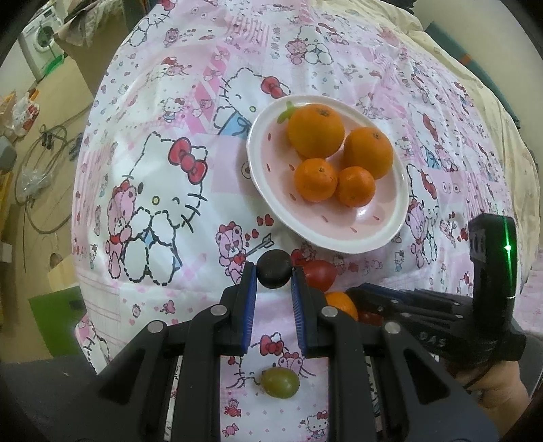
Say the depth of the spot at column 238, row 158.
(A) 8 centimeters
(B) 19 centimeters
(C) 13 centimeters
B
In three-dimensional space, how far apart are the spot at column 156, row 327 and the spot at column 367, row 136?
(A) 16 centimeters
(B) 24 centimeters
B
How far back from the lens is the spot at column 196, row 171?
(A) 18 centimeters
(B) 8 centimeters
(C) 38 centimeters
A
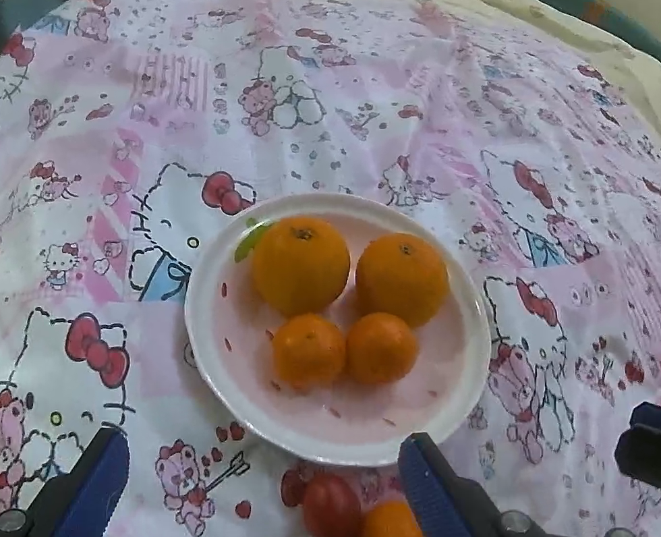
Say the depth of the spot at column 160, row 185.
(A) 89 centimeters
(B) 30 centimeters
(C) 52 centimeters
B
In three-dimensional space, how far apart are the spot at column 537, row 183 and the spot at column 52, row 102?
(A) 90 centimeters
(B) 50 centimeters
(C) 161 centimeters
B
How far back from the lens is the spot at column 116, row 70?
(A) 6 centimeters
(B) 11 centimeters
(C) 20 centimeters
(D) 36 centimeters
D
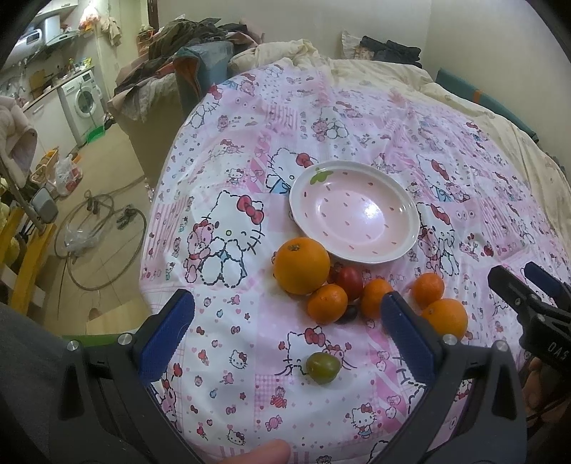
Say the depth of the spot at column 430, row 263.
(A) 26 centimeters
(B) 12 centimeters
A
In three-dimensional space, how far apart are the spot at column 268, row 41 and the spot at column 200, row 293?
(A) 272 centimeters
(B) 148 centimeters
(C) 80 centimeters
B
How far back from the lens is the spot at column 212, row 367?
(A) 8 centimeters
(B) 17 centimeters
B
